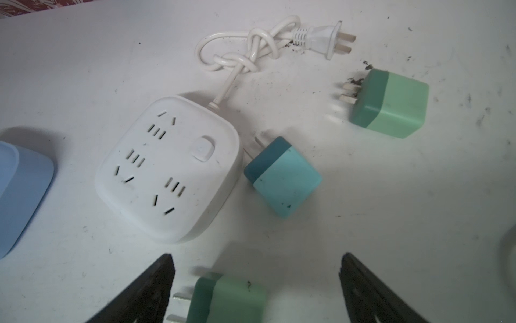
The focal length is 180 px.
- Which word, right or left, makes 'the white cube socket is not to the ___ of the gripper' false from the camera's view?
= left
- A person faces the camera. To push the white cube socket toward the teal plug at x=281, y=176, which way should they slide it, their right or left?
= left
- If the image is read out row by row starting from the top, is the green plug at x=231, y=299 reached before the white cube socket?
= no
